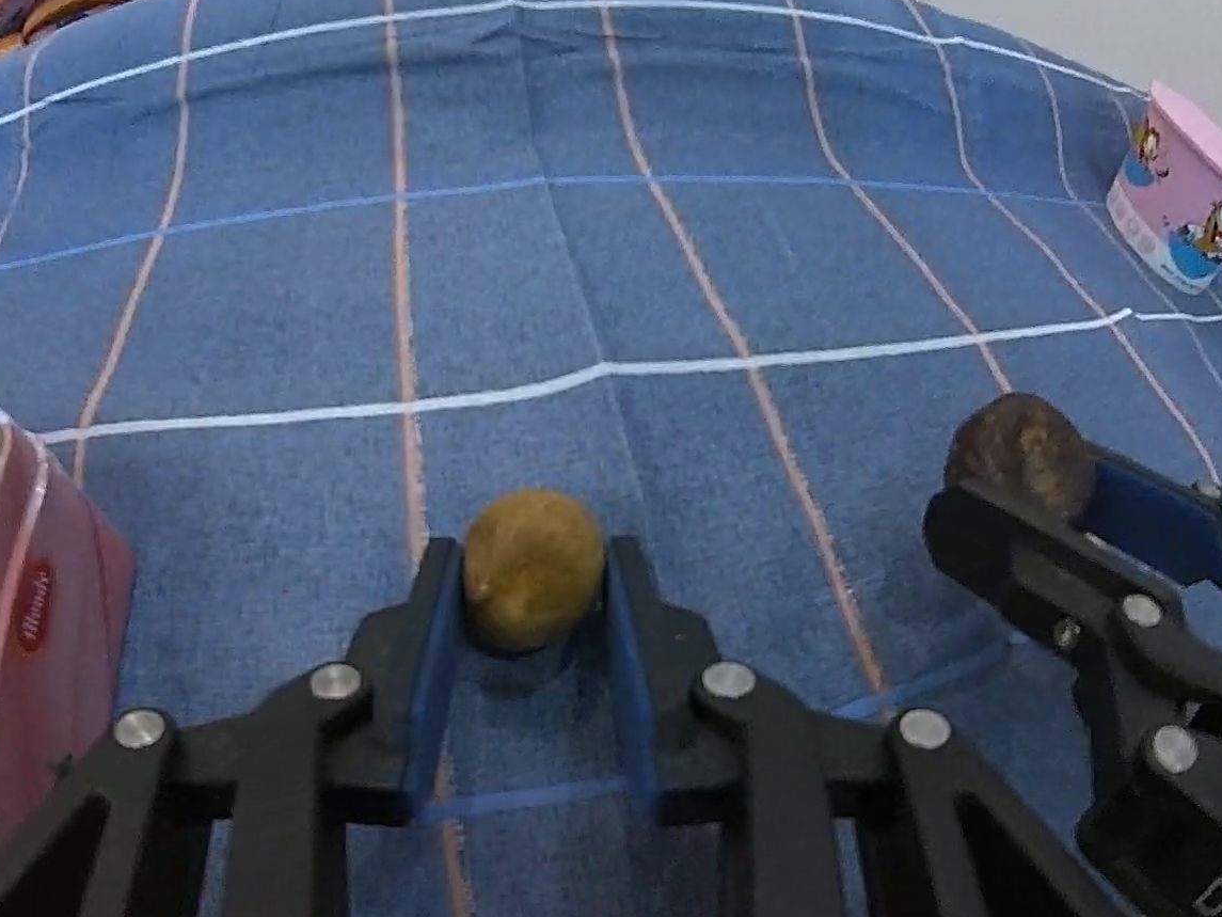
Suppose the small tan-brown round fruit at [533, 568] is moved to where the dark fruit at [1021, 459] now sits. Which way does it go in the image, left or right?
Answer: Right.
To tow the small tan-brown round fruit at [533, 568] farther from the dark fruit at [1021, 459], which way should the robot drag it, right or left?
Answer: Left.
